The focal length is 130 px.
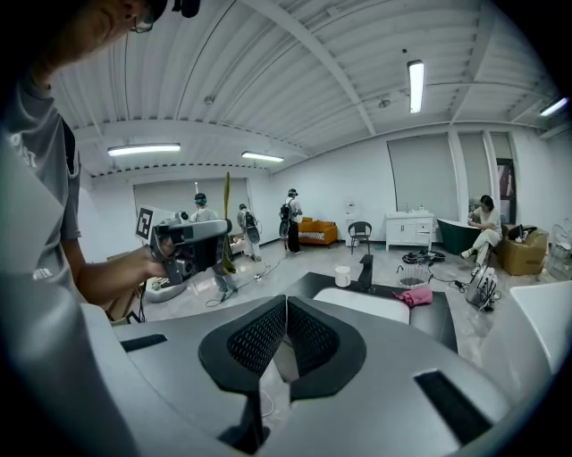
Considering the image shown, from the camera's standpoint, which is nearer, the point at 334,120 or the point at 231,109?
the point at 231,109

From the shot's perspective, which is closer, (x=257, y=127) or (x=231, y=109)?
(x=231, y=109)

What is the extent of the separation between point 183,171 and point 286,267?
3623mm

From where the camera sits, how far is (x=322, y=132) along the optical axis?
2657 mm

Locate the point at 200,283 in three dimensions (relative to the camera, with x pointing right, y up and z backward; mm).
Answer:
(-1799, -1106, -2438)

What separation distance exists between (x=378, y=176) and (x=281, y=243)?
3590 mm

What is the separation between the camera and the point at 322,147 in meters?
3.346

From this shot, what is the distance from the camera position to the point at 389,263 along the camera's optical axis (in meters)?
2.082

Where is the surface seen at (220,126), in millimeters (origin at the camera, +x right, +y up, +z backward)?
(-1137, 1785, -1833)

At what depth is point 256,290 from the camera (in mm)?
2061

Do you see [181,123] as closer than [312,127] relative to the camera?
Yes

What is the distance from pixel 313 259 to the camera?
2984 millimetres

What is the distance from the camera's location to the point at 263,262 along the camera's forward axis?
3.216m

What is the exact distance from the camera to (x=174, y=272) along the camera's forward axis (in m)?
0.197

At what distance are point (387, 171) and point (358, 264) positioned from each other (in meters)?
2.317

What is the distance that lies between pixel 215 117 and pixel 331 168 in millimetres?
3029

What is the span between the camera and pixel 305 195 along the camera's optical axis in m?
4.246

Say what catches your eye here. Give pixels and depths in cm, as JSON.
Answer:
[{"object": "cup", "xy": [341, 277], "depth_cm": 64.8}]
